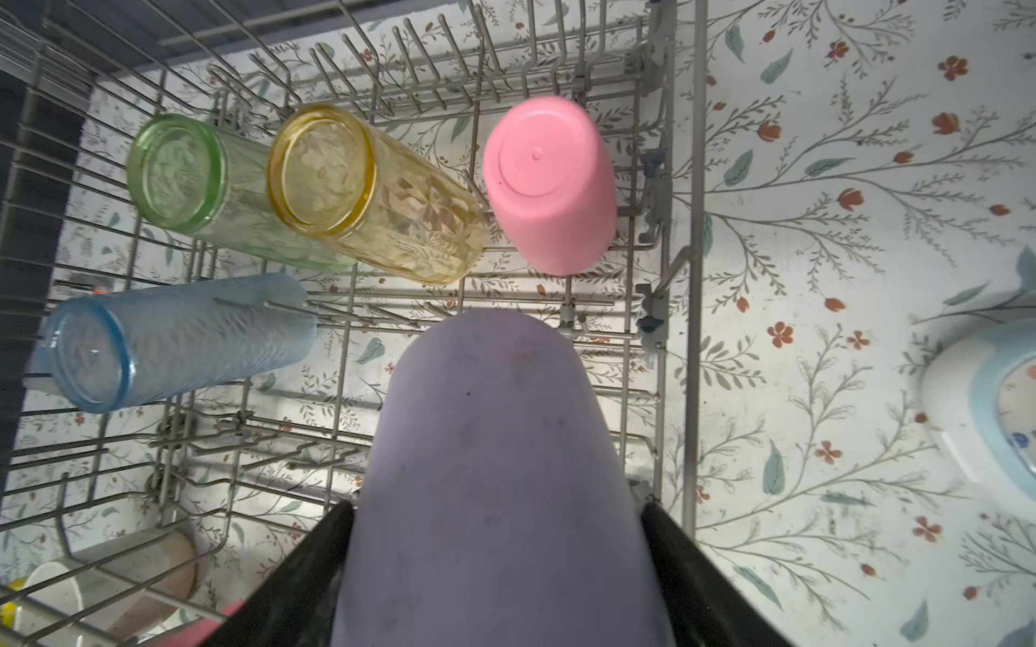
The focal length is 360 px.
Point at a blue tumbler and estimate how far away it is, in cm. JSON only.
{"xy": [138, 346], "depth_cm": 21.2}
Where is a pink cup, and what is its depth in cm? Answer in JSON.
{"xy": [544, 163], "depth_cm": 17.7}
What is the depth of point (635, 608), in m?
0.066
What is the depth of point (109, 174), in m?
0.526
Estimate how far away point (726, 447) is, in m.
0.266
